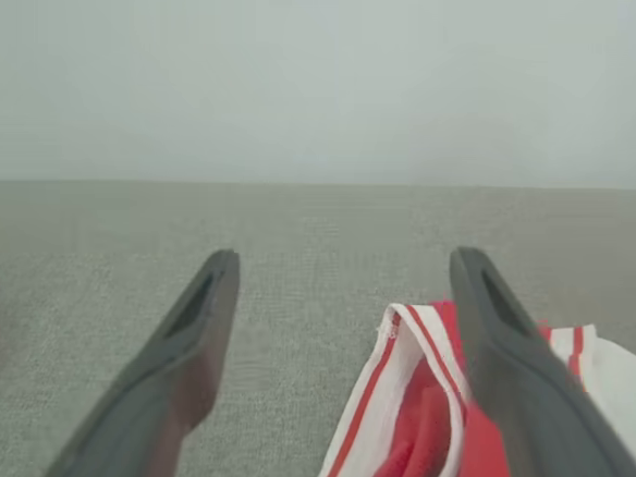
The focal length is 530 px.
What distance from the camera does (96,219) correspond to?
1.145 feet

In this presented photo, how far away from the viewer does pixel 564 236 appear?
1.134ft

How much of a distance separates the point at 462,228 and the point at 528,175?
0.262 metres

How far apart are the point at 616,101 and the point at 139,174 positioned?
1.629 ft

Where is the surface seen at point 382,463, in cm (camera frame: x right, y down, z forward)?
(2.5, 8.5, 19.4)

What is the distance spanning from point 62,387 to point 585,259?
0.979 feet

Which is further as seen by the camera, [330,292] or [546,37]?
[546,37]

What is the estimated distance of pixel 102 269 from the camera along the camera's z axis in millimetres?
301

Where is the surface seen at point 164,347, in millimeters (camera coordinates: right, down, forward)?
(-24, 17, 84)

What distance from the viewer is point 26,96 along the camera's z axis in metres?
0.508

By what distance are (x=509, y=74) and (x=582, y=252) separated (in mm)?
247

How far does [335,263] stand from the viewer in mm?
311

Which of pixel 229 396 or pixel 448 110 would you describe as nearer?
pixel 229 396

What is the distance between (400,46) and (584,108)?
0.205 m

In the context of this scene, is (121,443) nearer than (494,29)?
Yes

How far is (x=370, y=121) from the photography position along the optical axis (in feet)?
1.739

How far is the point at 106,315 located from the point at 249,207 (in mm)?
130

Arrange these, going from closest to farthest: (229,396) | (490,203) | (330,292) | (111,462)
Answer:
(111,462) < (229,396) < (330,292) < (490,203)

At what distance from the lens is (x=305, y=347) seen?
25.2 centimetres

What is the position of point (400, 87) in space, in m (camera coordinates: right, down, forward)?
(0.081, -0.147, 0.513)

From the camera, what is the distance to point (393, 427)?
20.7 cm

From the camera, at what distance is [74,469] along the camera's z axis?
0.210 feet

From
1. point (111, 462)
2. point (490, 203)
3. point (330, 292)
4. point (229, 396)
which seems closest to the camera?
point (111, 462)
